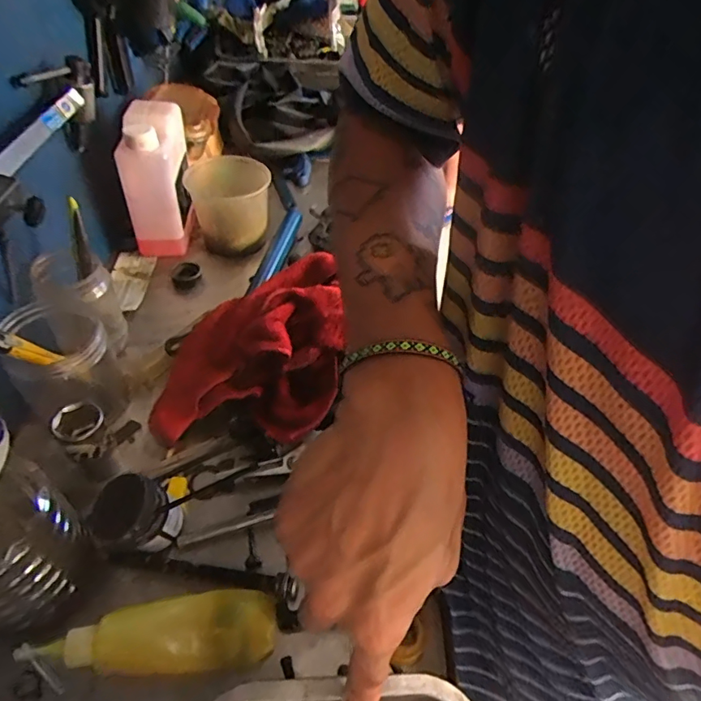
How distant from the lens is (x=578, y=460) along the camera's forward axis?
235 mm

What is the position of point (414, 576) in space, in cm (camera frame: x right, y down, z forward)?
(2.8, 10.1, 22.4)

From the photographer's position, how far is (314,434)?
0.497 m

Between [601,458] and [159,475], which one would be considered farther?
[159,475]

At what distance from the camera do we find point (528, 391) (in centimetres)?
26.3

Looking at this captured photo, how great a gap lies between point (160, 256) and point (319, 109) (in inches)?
20.27

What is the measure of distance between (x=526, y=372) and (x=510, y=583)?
154mm

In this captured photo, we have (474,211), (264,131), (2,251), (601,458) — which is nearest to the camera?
(601,458)

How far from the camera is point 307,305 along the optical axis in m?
0.502

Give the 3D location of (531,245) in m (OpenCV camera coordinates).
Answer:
(0.083, -0.049, 0.231)

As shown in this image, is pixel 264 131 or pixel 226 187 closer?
pixel 226 187

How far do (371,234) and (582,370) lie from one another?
137 mm

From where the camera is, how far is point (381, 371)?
23.8 cm

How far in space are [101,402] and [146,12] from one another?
1.184 feet

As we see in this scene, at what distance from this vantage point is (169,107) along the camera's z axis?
666mm

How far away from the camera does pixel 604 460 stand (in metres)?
0.227

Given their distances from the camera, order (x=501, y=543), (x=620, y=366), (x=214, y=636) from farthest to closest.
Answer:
1. (x=214, y=636)
2. (x=501, y=543)
3. (x=620, y=366)

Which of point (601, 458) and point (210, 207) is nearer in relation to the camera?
point (601, 458)

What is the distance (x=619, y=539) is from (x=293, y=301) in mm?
352

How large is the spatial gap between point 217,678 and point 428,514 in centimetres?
27.6

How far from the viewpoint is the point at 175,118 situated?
2.162ft

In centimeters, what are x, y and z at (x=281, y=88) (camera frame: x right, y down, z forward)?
(-14.8, -55.8, 106.9)

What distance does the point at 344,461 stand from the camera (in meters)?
0.234
